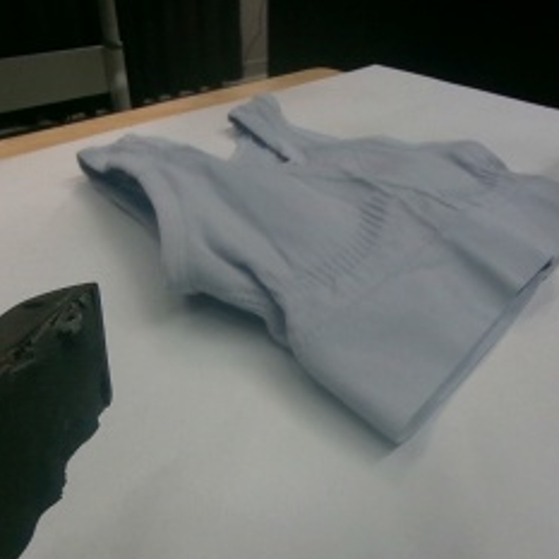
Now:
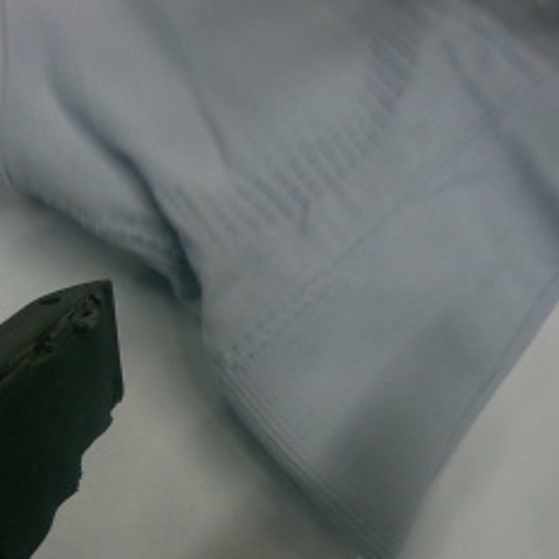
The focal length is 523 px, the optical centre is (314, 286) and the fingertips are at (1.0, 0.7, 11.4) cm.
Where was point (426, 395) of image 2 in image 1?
[418, 366]
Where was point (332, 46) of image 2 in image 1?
[338, 212]
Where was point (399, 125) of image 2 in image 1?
[382, 242]
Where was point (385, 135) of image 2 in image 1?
[374, 248]
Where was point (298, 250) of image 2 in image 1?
[332, 297]
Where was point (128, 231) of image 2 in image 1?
[245, 297]
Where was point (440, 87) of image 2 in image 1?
[402, 222]
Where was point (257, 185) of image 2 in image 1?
[307, 273]
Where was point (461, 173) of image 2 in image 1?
[424, 262]
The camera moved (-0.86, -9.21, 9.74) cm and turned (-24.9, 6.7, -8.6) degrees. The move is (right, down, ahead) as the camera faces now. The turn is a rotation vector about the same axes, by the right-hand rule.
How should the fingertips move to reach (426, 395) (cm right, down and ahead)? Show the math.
In image 1: (418, 366)
Lens distortion: small
Without the rotation = (418, 366) rotated by (24.9, -6.7, 8.6) degrees = (361, 146)
Disparity in y = 146 - 395 = -249 px
Pixels from centre = 146 - 286 = -140 px
Depth = (focal length * move down - pixels from centre * move ahead) / disparity = (523 * (-9.21) - (-140) * 9.74) / (-249) = (-4816.83 - (-1363.6)) / (-249) = -3453.23 / (-249) = 13.9 cm
Right of the camera = (x - centre x) * depth / focal length = (426 - 314) * 13.9 / 523 = 3.0 cm
Down from the camera = (y - centre y) * depth / focal length = (395 - 286) * 13.9 / 523 = 2.9 cm
Offset = (right, down, depth) - fingertips = (3.0, 2.9, 13.9) - (1.0, 0.7, 11.4) = (2.0, 2.2, 2.5) cm
Between the fingers? no
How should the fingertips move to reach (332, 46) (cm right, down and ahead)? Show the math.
In image 1: (338, 212)
Lens distortion: small
Without the rotation = (338, 212) rotated by (24.9, -6.7, 8.6) degrees = (307, -52)
Disparity in y = -52 - 46 = -98 px
Pixels from centre = -52 - 286 = -338 px
Depth = (focal length * move down - pixels from centre * move ahead) / disparity = (523 * (-9.21) - (-338) * 9.74) / (-98) = (-4816.83 - (-3292.12)) / (-98) = -1524.71 / (-98) = 15.6 cm
Right of the camera = (x - centre x) * depth / focal length = (332 - 314) * 15.6 / 523 = 0.5 cm
Down from the camera = (y - centre y) * depth / focal length = (46 - 286) * 15.6 / 523 = -7.2 cm
Offset = (right, down, depth) - fingertips = (0.5, -7.2, 15.6) - (1.0, 0.7, 11.4) = (-0.5, -7.9, 4.2) cm
Between the fingers? no
